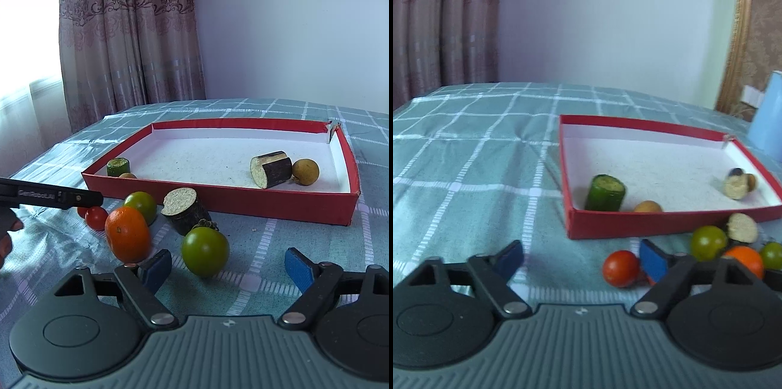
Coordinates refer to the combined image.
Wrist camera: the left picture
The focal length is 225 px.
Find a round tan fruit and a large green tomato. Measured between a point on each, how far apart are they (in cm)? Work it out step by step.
Round tan fruit: pixel (306, 172), depth ~ 22.1 cm
Large green tomato: pixel (206, 251), depth ~ 14.1 cm
Offset across the image ~ 11.3 cm
Depth offset = 22.1 - 14.1 = 8.0 cm
Total distance = sqrt(offset across the image**2 + depth offset**2) = sqrt(11.3**2 + 8.0**2) = 13.8 cm
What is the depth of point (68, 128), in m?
0.779
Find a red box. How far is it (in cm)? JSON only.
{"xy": [278, 206], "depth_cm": 18.6}
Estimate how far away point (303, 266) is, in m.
0.102
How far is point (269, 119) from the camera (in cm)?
32.8
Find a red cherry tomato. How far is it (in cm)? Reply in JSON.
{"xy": [96, 218], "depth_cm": 19.6}
